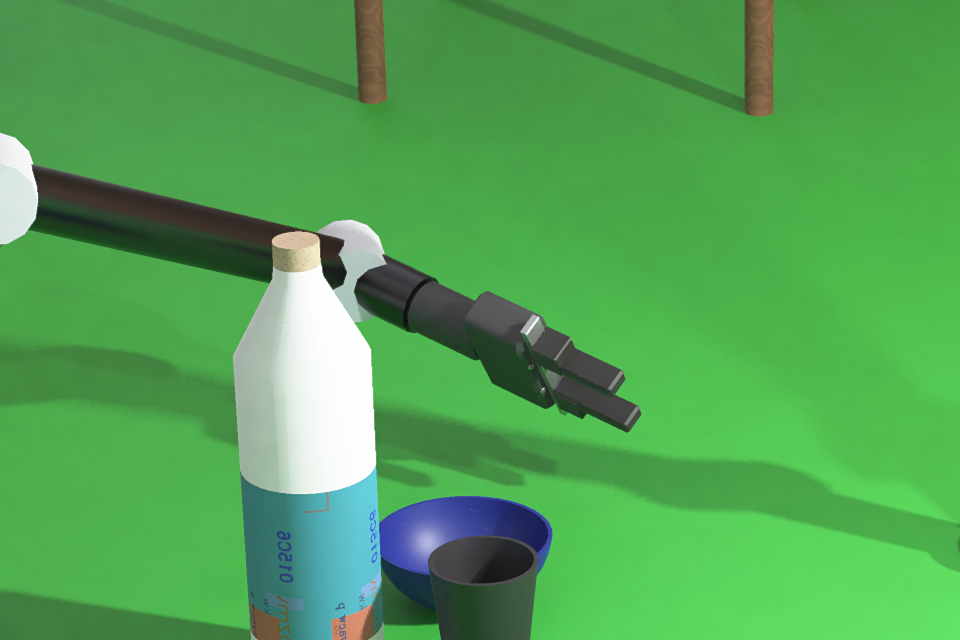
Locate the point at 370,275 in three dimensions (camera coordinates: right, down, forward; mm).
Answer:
(-81, -33, 2524)

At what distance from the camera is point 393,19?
356.7 centimetres

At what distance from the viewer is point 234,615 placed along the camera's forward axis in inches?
92.17

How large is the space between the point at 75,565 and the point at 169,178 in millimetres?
787

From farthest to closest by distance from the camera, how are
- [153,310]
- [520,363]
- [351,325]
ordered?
[153,310], [520,363], [351,325]

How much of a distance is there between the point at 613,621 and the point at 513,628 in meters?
0.142

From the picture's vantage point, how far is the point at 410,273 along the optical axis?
8.265ft

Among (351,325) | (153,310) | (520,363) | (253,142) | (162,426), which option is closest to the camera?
(351,325)

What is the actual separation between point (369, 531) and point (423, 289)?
0.352 m

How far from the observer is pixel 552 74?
338.6 centimetres

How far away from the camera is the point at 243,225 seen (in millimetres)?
2447

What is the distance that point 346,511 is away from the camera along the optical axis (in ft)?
7.127

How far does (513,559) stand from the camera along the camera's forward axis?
2.229 m

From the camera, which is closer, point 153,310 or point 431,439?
point 431,439

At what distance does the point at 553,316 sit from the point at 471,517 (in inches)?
17.57

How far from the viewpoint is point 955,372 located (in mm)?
2683

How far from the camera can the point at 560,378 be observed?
8.132 ft

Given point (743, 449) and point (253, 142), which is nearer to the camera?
point (743, 449)

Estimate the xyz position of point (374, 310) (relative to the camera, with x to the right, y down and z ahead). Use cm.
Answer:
(-7.9, -0.7, 252.7)

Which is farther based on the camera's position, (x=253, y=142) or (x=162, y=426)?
(x=253, y=142)

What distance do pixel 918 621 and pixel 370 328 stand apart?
2.171ft

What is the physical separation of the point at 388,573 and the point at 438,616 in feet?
0.387

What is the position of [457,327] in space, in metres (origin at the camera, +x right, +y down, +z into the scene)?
(-0.016, 0.005, 2.484)
